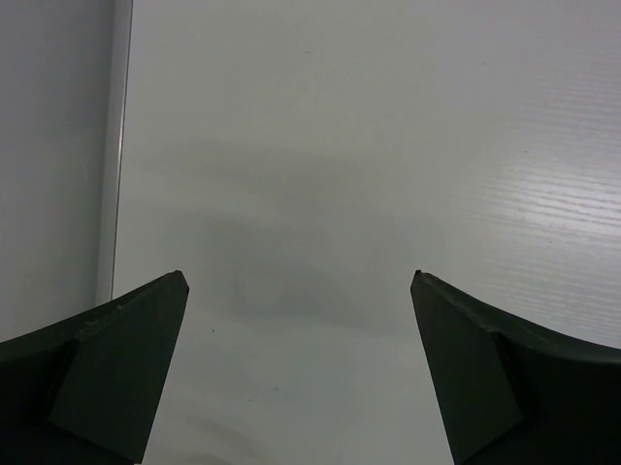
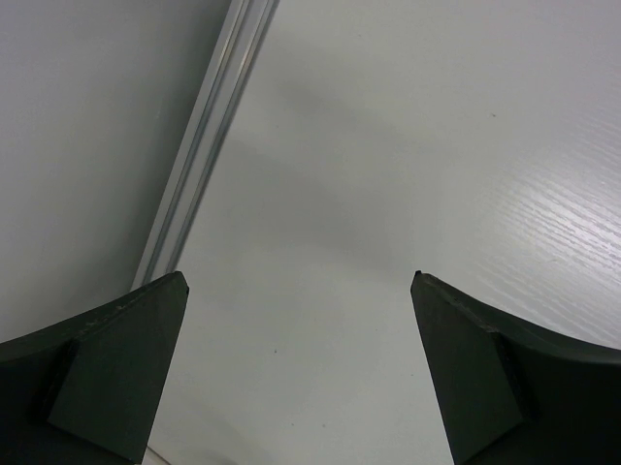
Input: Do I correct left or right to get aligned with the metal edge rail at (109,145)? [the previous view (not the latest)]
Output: left
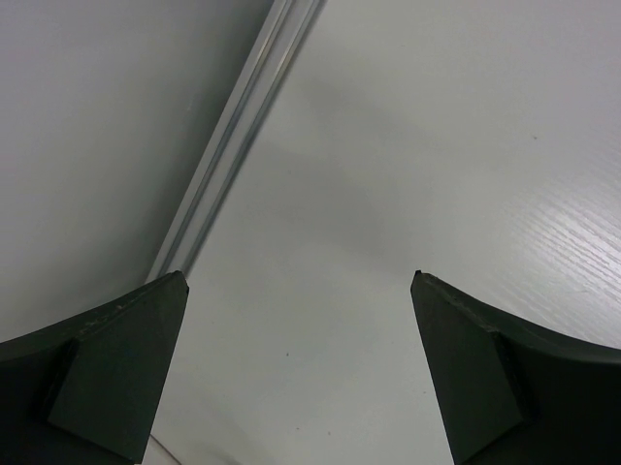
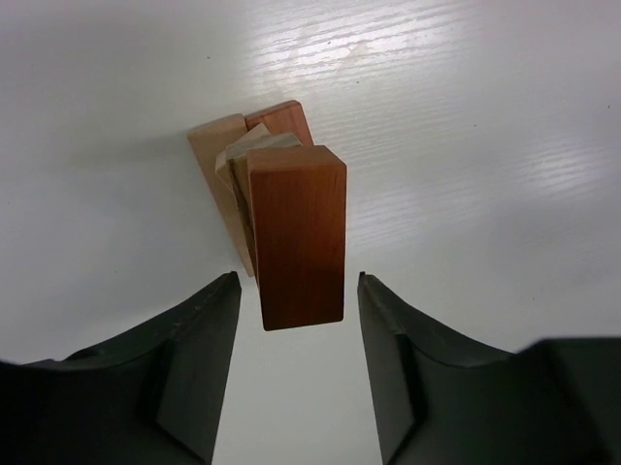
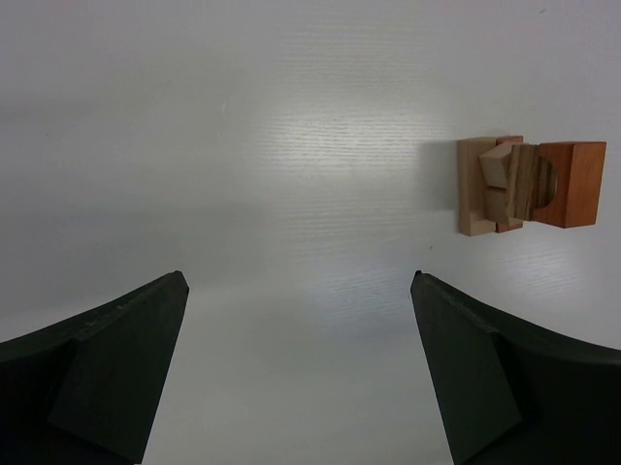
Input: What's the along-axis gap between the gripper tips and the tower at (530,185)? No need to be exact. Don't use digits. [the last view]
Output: fourteen centimetres
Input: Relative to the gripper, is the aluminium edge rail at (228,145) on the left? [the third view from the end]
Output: yes
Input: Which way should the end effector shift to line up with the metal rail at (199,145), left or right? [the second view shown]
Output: left
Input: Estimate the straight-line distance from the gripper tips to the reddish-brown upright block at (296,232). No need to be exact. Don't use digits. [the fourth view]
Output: three centimetres
